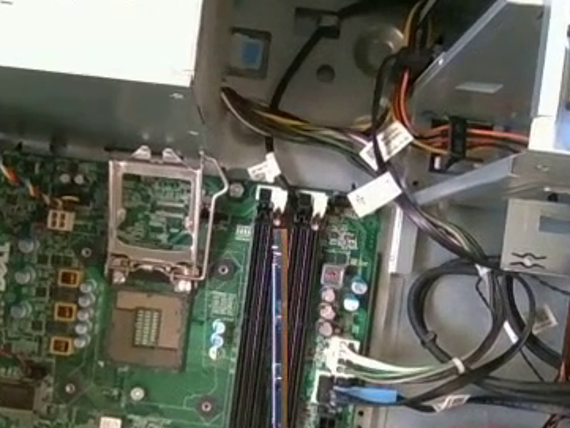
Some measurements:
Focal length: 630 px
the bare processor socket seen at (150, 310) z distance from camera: 0.330 m
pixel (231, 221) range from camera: 0.338 m
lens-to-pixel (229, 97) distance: 0.329 m
